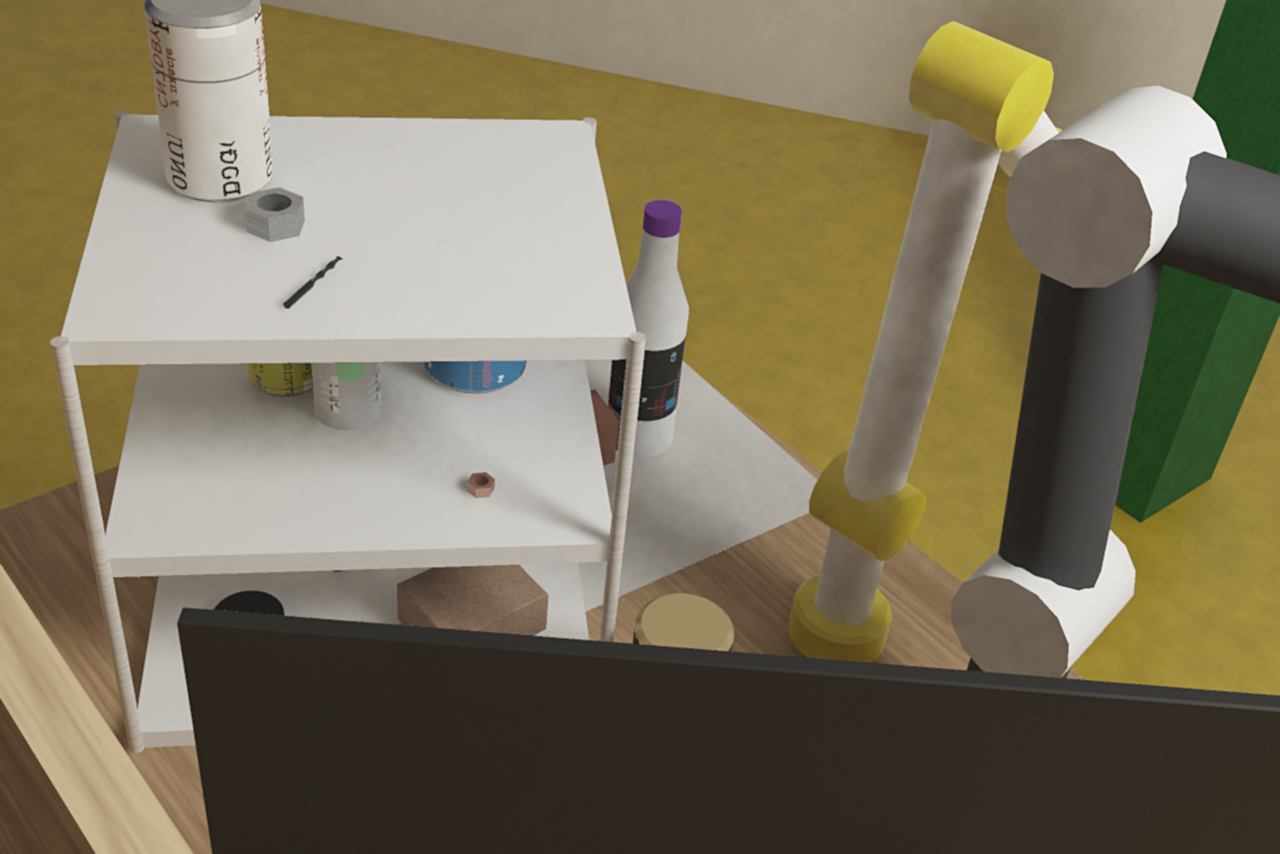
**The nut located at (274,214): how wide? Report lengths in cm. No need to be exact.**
4

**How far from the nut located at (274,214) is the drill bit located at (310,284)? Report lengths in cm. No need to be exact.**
6

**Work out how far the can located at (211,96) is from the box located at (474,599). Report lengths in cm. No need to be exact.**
40

